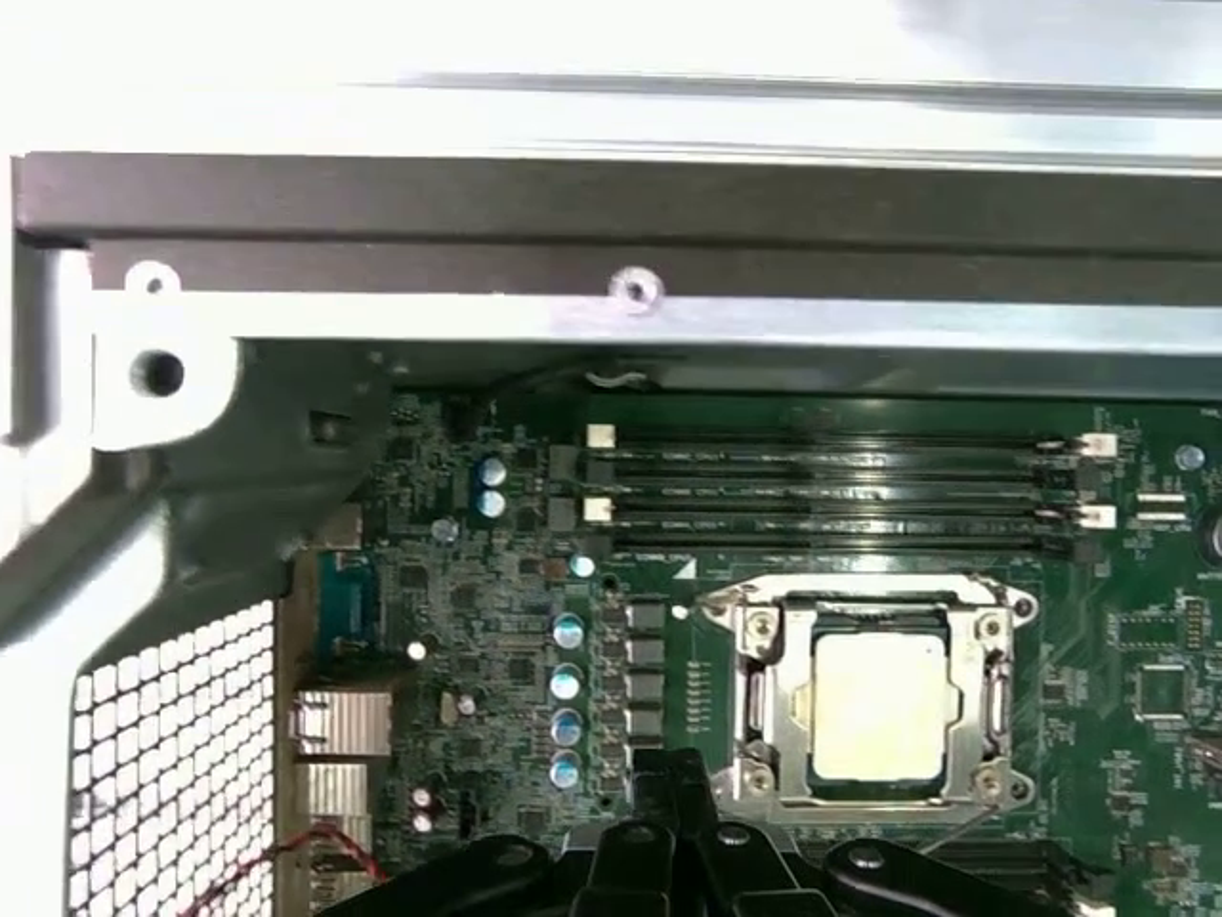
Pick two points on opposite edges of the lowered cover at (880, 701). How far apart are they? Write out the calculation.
True span: about 8.3 cm
Opposite edges: (734, 701), (1011, 701)
Apparent span = 1011 - 734 = 277 px
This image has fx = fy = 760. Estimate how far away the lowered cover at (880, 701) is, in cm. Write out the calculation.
Distance = focal length * true span / apparent span = 760 * 8.3 / 277 = 22.8 cm
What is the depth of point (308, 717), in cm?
19.6
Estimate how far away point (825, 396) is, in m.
0.227
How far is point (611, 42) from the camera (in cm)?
24.6
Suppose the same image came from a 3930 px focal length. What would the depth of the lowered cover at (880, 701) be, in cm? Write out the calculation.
Distance = focal length * true span / apparent span = 3930 * 8.3 / 277 = 117.8 cm
